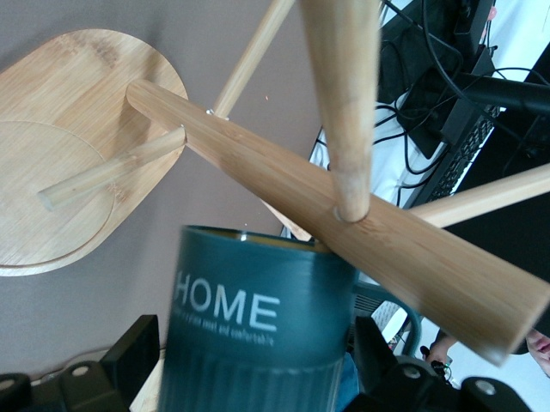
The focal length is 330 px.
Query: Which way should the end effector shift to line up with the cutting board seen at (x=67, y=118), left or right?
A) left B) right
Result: A)
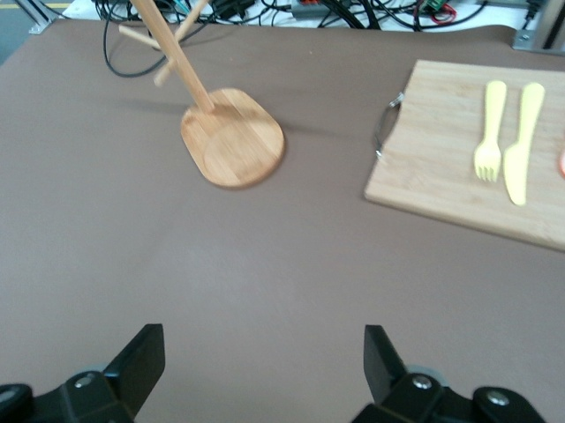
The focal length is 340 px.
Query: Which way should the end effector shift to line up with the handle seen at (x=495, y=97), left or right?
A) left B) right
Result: B)
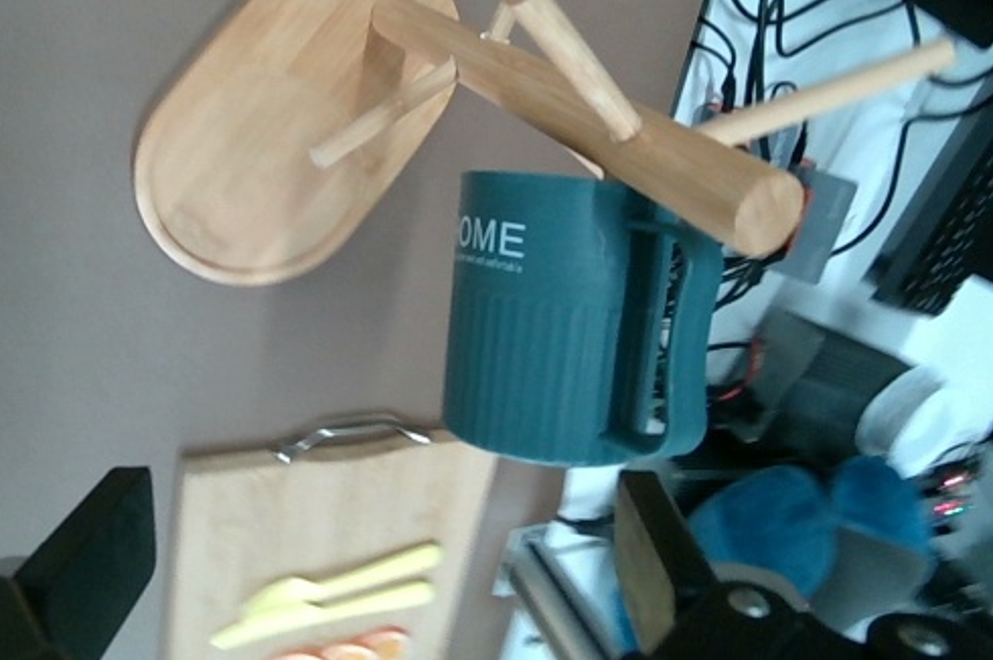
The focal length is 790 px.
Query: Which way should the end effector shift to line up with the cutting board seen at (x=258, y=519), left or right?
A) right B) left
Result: B)
